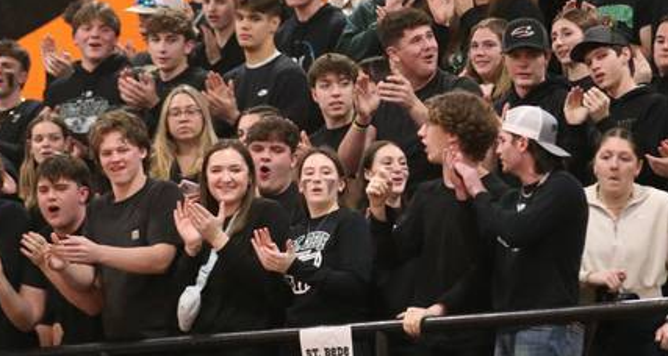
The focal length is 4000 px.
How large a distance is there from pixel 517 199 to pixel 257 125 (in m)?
1.75

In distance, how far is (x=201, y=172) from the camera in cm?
1436

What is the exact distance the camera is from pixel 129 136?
48.0 feet

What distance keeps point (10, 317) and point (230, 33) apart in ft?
13.1

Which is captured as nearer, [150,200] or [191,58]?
[150,200]

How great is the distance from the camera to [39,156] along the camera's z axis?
54.0ft

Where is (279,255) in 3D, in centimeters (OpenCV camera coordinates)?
(-18, 26, 1339)

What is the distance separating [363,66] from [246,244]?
112 inches

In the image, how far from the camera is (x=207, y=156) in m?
14.1

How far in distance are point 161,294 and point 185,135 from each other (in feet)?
4.96

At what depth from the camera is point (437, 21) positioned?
17.6m

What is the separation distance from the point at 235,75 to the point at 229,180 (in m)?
3.48

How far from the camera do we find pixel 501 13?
1713cm

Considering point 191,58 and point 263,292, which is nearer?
point 263,292

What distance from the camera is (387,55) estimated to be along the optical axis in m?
16.6

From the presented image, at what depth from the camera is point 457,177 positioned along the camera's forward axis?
43.2 ft

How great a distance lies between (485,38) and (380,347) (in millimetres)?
3121

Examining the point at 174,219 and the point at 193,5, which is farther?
the point at 193,5

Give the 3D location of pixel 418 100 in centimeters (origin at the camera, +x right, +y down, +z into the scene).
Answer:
(32, -29, 1520)

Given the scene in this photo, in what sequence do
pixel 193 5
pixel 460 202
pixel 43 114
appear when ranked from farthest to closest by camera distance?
pixel 193 5
pixel 43 114
pixel 460 202

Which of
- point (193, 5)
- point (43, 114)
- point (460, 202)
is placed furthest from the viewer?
point (193, 5)

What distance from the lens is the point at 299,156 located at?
14.8 m

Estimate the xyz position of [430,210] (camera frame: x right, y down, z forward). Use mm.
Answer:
(328, 109, 13548)
